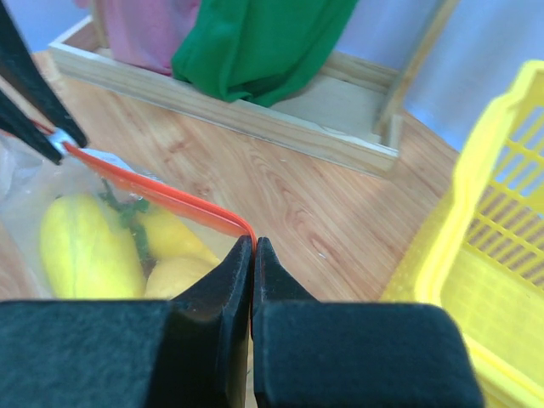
Compute the depth of the point at [529, 219] in camera coordinates. I need it in mm. Number only.
Answer:
385
How far away from the viewer does the point at [495, 270] sit in mm? Number only.
Answer:
442
Camera distance of the point at [151, 42] in mm? Number only.
Answer:
501
What depth does the camera see the point at [423, 196] at in mm? Number only.
Answer:
515
How far away does the point at [419, 274] sit from the point where this was shot in mm? Number only.
Answer:
159
Depth-wise, which is further back, the point at [347, 30] or the point at [529, 158]?
Answer:
point at [347, 30]
Tell me the distance between the point at [151, 42] and the point at [495, 270]. I need it in mm. Number only.
Answer:
594
